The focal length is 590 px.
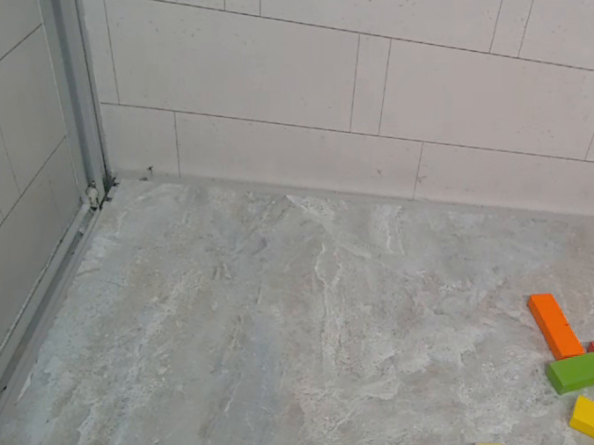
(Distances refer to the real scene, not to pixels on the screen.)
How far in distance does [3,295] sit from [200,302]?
0.554ft

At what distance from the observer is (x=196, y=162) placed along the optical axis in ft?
2.61

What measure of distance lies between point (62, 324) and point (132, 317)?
5.4cm

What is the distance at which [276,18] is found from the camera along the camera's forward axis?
26.80 inches

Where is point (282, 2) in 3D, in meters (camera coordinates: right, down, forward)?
(-0.008, -0.220, 0.670)

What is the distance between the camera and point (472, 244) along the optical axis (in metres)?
0.68

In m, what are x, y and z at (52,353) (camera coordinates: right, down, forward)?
(-0.193, 0.104, 0.566)

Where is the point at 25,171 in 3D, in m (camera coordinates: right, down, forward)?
(-0.244, -0.043, 0.659)

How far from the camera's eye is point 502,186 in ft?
2.51

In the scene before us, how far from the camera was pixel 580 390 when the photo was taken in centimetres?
52.4

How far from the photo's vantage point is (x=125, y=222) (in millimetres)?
697

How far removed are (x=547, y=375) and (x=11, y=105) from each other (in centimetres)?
55.4

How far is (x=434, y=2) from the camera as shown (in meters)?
0.65

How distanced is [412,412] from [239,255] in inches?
9.86

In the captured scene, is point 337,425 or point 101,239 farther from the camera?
point 101,239

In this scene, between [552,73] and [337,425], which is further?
[552,73]

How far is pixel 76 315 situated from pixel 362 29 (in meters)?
0.39

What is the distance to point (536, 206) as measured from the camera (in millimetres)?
774

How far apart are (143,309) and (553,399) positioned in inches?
15.54

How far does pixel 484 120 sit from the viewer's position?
28.12 inches
